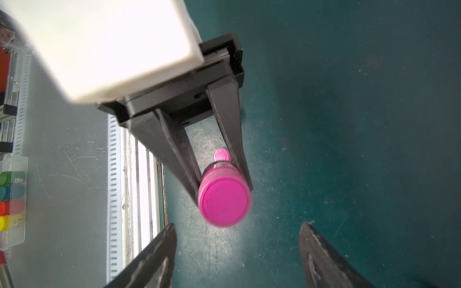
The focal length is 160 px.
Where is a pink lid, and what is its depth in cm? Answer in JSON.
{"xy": [224, 199], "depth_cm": 9.4}
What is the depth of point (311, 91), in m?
0.297
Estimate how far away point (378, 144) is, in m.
0.257
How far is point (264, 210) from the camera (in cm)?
28.4
